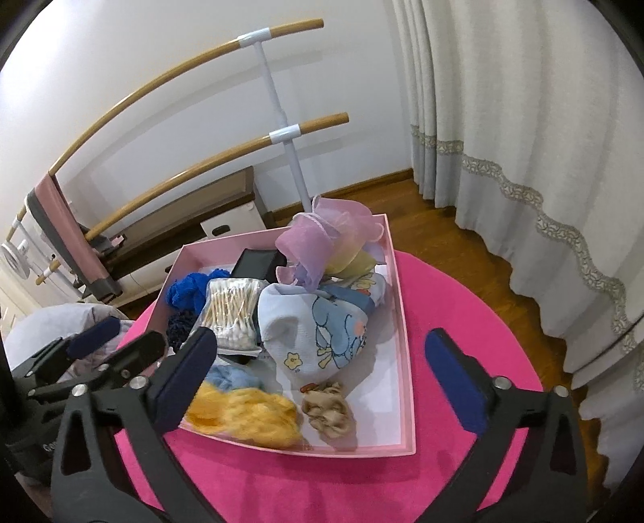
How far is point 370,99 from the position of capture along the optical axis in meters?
1.221

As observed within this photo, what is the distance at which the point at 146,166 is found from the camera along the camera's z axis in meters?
1.115

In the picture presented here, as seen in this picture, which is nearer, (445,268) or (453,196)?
(445,268)

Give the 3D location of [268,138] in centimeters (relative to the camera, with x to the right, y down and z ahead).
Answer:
(-21.5, -51.2, 95.9)

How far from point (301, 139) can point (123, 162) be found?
109.0 centimetres

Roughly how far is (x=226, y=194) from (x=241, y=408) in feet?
3.913

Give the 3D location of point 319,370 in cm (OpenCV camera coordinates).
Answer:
(0.0, 8.6, 18.0)

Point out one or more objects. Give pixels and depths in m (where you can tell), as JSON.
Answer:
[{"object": "ballet barre stand", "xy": [290, 136], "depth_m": 0.974}, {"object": "round magenta table", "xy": [463, 314], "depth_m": 0.219}, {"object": "pink box", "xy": [402, 343]}]

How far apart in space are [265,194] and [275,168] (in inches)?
7.37

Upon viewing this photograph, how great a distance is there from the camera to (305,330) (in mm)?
179

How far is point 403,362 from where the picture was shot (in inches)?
7.27

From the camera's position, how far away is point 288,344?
0.179 meters

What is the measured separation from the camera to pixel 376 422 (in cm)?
17.2

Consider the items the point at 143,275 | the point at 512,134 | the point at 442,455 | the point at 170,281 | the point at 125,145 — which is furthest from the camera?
the point at 143,275

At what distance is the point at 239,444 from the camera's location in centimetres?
14.3

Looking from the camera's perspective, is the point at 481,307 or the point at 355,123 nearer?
the point at 481,307

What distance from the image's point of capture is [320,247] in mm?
183

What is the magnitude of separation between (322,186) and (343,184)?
148 mm
